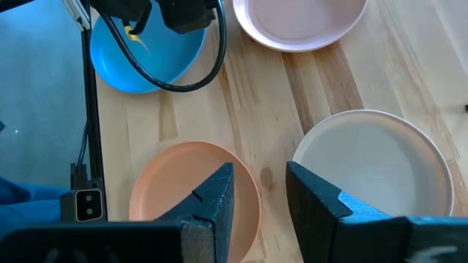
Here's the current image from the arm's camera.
Which direction, left or right, aligns the end effector with the peach-orange plate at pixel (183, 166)?
Left, I think.

Would the hand remain short of the peach-orange plate following a 300 millimetres forward move along its axis?
no

